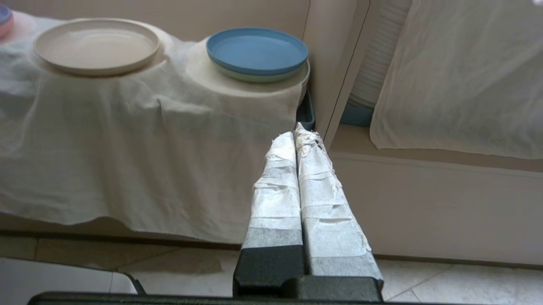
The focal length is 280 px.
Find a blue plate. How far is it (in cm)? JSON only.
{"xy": [255, 51], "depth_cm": 56.1}
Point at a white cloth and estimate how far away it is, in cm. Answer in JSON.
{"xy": [134, 147], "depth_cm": 47.4}
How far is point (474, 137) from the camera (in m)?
0.56
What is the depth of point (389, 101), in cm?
51.0
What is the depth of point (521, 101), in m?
0.52
